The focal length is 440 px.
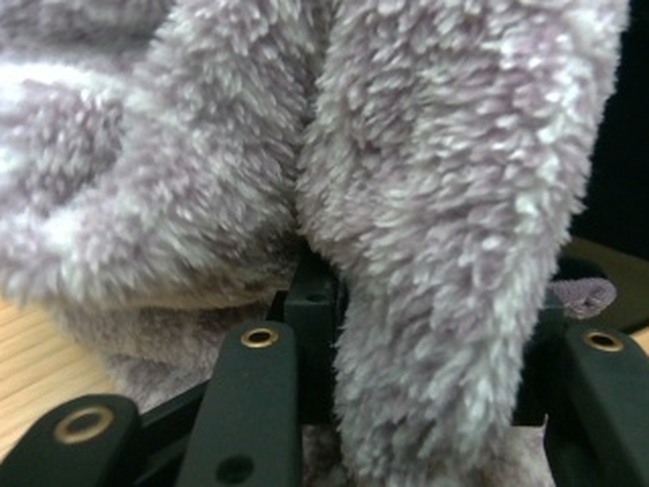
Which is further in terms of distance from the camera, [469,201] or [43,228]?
[43,228]

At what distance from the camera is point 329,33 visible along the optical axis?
0.237ft

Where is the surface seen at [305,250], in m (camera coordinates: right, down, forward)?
(-0.004, 0.001, 0.093)

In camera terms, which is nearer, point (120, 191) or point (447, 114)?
point (447, 114)

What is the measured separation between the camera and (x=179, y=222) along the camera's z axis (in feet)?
0.267

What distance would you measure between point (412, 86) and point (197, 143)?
0.130 feet

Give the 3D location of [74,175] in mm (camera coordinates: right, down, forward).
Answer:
(-47, -13, 87)

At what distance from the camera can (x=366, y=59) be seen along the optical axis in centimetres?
6.6

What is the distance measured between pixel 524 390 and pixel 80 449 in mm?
68

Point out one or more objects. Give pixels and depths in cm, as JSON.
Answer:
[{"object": "cloth", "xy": [418, 203], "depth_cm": 6.4}]

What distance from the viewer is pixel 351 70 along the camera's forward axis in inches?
2.68

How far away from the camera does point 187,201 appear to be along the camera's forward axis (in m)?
0.081

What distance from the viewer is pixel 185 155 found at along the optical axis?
0.081 metres

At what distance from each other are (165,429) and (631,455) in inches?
2.35

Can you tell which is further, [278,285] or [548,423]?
[278,285]

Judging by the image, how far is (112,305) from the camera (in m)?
0.088

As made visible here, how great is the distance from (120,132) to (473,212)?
66mm

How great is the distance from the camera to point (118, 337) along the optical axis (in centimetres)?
10.1
